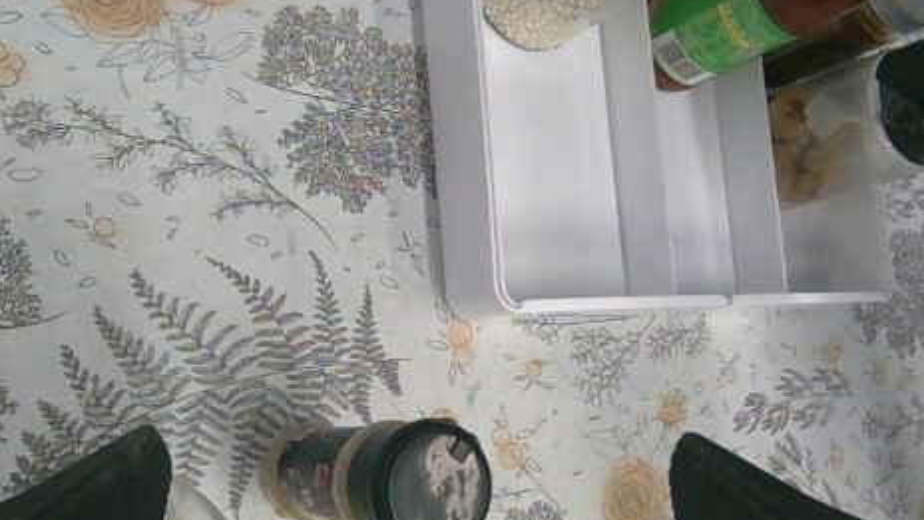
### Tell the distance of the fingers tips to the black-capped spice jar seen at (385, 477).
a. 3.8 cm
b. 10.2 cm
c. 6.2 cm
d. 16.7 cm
b

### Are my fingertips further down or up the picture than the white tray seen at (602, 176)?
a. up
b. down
b

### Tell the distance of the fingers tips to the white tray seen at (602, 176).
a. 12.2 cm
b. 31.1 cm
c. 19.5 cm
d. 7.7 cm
b

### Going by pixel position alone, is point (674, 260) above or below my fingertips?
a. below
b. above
b

